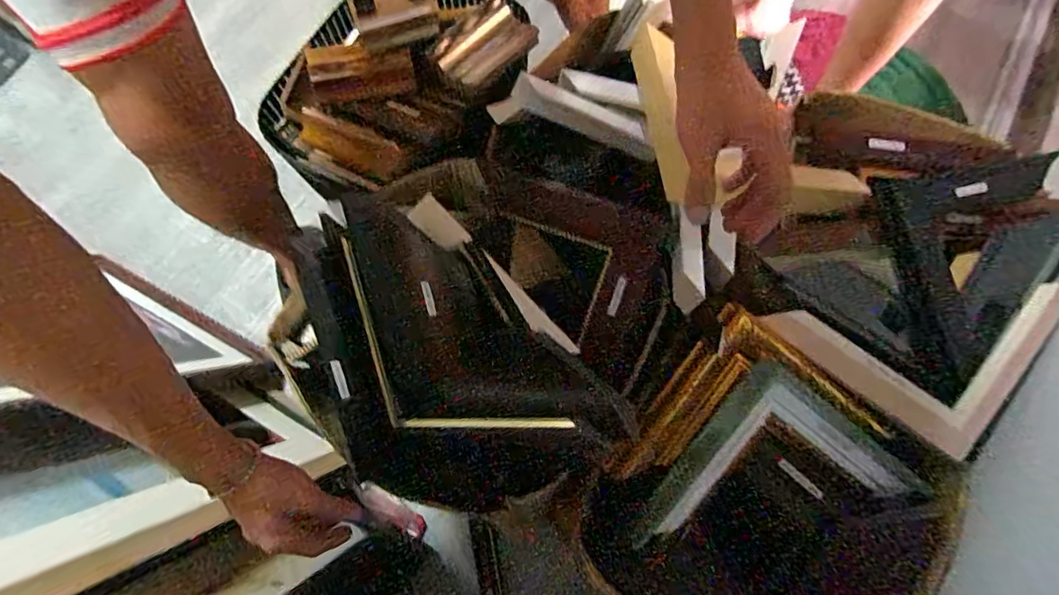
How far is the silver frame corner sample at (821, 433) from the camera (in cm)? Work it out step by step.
Edge pixels: (634, 540), (927, 485)
Physical size ≈ 27.0 cm
Apparent size = sqrt((927 - 634)^2 + (540 - 485)^2) = 298 px
Focal length ≈ 540 px
Distance from the camera = focal length * physical size / apparent size = 540 * 27.0 / 298 = 48.9 cm
